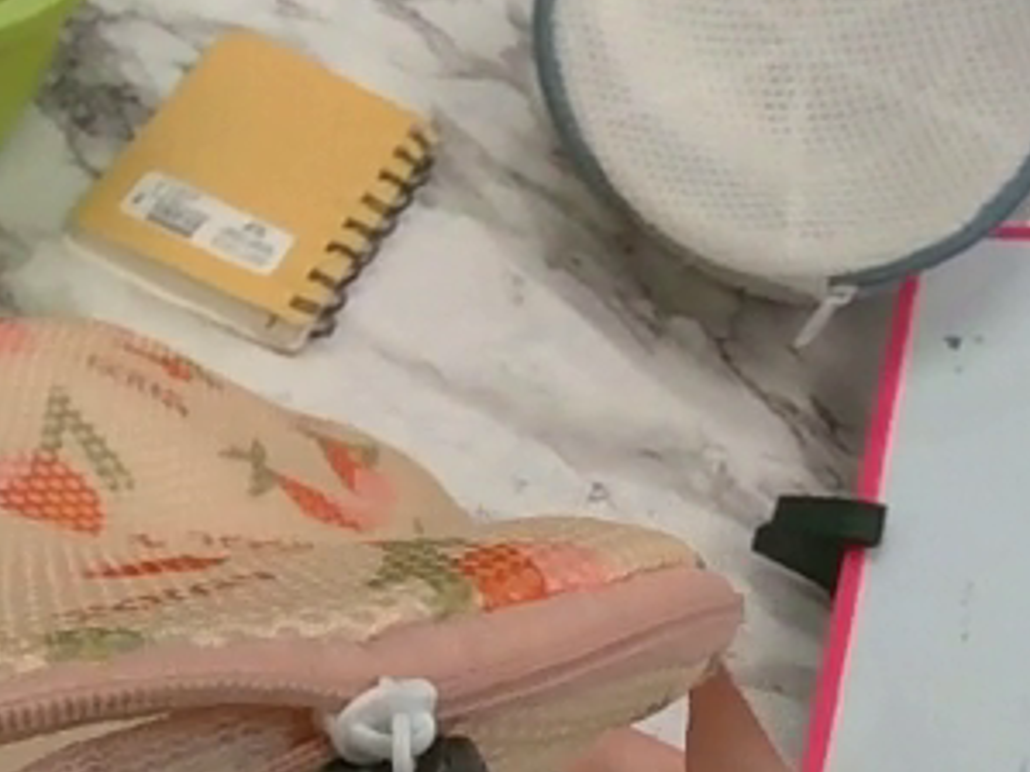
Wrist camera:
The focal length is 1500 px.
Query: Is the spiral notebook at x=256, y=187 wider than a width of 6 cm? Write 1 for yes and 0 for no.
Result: 1
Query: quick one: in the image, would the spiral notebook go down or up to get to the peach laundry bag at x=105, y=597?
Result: Down
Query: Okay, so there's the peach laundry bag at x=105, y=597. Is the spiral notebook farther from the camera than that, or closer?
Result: Farther
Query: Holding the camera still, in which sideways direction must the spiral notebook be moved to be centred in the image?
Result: Right
